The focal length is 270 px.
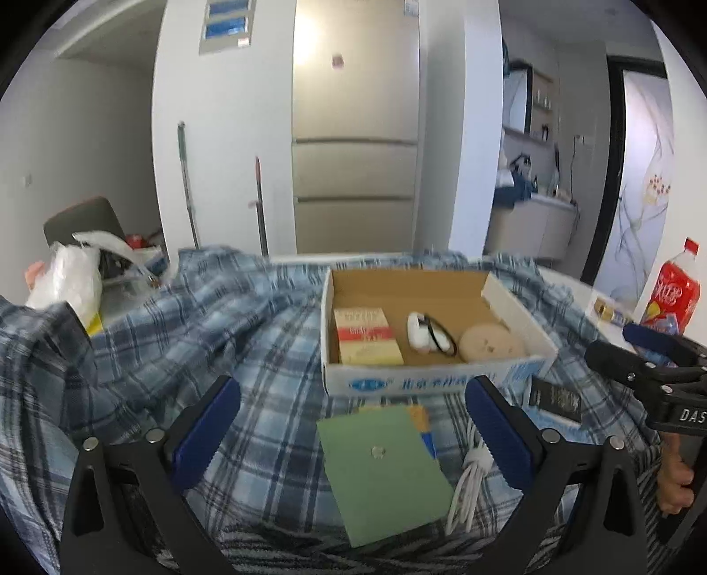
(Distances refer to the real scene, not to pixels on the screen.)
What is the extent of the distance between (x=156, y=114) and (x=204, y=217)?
808 millimetres

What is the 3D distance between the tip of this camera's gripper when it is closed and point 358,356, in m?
0.112

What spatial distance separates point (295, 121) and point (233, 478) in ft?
3.652

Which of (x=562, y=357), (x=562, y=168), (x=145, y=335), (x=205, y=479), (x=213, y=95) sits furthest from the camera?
(x=562, y=168)

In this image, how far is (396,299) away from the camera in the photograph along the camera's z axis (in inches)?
14.75

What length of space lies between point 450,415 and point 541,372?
0.120 metres

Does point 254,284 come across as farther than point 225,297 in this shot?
Yes

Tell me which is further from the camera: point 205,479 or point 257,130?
point 257,130

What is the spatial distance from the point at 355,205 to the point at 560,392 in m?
1.047

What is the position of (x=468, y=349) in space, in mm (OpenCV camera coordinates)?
(121, 53, 265)

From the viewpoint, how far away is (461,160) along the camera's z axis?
1.133m

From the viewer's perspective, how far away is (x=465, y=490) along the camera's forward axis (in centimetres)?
13.6

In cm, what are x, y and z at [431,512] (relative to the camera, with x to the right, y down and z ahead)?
(4.6, 12.6, 11.8)

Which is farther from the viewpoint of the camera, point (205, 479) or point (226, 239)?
point (226, 239)

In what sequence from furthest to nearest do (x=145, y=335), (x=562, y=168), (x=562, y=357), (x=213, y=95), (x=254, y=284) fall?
(x=562, y=168) → (x=213, y=95) → (x=254, y=284) → (x=562, y=357) → (x=145, y=335)

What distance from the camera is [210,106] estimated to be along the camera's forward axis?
3.689 feet

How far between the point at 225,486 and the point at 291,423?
3.14 inches

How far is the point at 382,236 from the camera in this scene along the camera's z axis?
1196 millimetres

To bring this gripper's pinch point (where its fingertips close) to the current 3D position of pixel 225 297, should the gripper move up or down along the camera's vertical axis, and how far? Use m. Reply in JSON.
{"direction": "up", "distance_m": 0.036}

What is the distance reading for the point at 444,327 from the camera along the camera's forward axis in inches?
12.75

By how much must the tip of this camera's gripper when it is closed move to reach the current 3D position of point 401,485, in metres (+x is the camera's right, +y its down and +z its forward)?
(0.030, 0.079, 0.004)

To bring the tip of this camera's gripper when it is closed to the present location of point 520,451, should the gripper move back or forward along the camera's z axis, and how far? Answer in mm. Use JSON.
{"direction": "back", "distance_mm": 73}

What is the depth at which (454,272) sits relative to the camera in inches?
14.64

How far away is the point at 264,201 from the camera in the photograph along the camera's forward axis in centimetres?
149.7

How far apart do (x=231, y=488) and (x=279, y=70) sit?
1750 mm

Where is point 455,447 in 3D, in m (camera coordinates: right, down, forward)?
(0.083, 0.121, 0.186)

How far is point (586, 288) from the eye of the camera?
1.489ft
